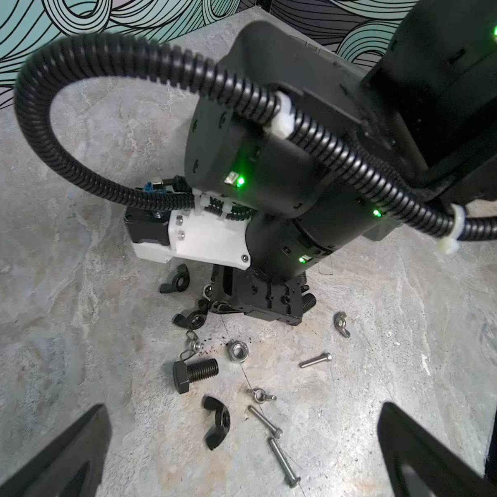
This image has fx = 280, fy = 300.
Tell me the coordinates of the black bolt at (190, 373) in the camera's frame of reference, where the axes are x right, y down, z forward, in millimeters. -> (-50, 105, 259)
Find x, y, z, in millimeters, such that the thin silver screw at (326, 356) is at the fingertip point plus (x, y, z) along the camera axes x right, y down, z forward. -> (86, 53, 204)
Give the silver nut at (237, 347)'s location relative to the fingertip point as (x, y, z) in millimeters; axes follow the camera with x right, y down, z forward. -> (-8, 41, 194)
